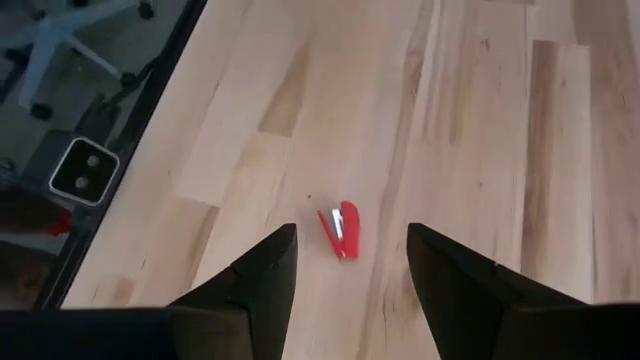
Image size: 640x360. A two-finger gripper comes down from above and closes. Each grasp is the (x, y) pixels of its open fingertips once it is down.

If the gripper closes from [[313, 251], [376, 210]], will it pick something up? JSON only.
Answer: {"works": true}

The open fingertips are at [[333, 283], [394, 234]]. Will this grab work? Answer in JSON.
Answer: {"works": false, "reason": "slips"}

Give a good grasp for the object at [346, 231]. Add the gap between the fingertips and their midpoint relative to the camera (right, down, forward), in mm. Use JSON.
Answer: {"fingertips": [[314, 243], [375, 217]], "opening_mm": 49, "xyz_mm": [16, 37, 239]}

